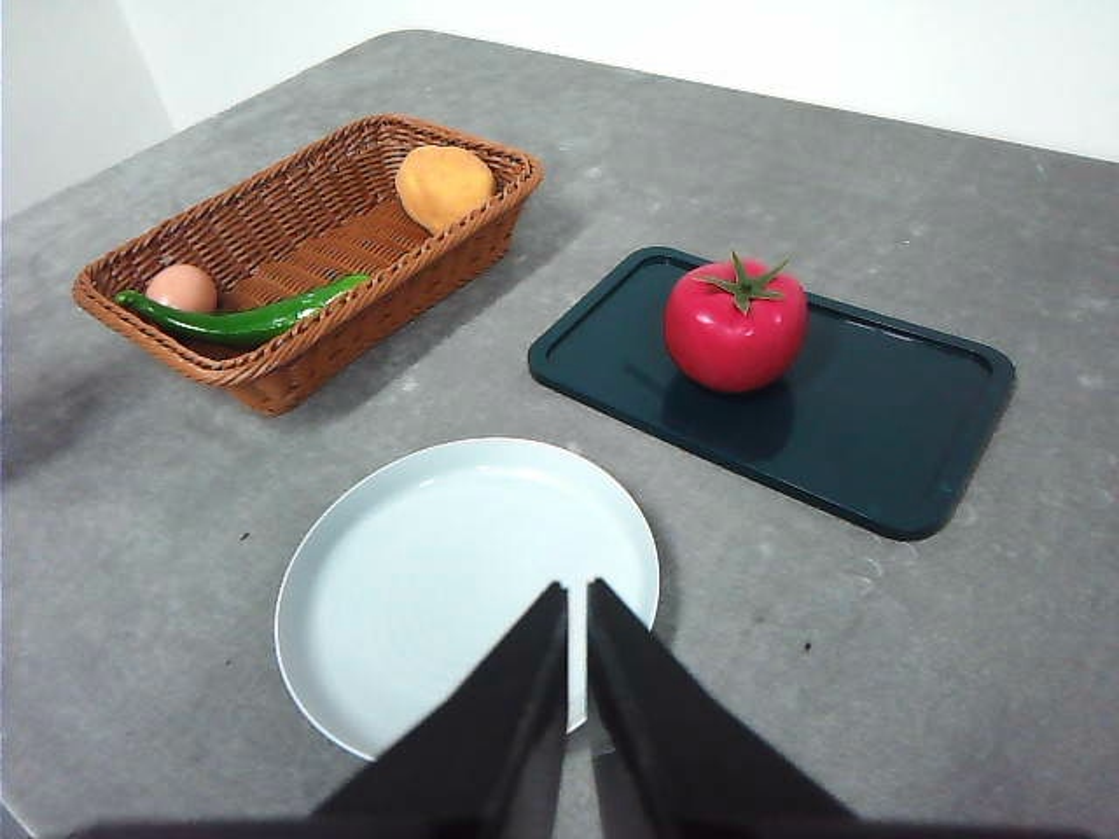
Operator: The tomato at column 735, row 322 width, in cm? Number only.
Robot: 7.8
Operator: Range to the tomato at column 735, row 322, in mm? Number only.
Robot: 434
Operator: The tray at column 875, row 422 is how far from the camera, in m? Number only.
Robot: 0.452
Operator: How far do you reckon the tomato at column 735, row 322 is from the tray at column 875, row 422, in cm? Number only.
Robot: 10.2
